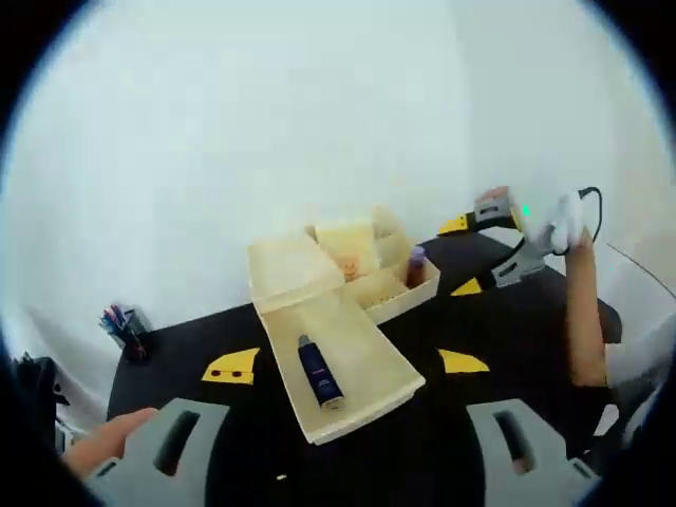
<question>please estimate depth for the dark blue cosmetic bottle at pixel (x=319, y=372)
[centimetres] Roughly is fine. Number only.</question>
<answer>23</answer>
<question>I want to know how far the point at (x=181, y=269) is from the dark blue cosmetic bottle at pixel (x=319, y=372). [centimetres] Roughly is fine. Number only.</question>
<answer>38</answer>
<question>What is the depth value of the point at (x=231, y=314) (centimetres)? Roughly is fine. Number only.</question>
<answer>47</answer>
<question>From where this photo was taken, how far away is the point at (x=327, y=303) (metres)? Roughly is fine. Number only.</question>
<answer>0.33</answer>
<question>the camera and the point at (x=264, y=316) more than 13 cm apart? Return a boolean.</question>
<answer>true</answer>
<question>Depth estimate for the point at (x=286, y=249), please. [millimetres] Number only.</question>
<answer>410</answer>
